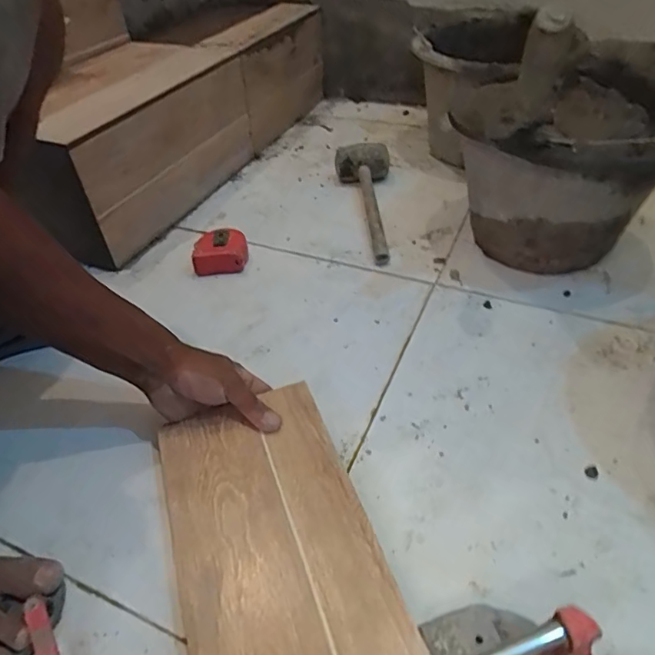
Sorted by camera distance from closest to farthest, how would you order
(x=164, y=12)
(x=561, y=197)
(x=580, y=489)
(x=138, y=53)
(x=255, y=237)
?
(x=580, y=489), (x=561, y=197), (x=255, y=237), (x=138, y=53), (x=164, y=12)

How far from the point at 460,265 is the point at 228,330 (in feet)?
1.089

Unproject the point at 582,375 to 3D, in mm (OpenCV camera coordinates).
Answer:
(288, 54, 575)

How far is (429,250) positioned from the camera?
0.756 meters

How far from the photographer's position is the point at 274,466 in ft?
1.556

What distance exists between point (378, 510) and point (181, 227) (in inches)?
23.10

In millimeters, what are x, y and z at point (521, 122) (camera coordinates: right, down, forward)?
(217, -229, 569)

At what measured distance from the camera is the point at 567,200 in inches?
22.68

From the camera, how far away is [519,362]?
23.30 inches

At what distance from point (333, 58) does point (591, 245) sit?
82.0 centimetres

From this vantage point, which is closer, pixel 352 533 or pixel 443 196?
pixel 352 533

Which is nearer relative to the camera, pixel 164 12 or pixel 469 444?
pixel 469 444

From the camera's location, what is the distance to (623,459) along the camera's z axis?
1.617 feet

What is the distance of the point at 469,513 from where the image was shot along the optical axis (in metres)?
0.464

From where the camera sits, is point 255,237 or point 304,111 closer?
point 255,237

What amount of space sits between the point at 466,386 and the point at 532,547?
181mm

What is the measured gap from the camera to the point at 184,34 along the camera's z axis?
107.6 centimetres

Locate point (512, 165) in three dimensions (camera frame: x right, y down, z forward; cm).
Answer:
(21.3, -18.6, 58.7)

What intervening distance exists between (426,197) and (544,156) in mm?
303

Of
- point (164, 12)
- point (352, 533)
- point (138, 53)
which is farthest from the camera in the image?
point (164, 12)

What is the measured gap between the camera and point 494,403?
1.795ft

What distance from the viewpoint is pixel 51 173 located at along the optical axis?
647mm

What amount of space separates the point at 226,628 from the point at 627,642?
299 millimetres
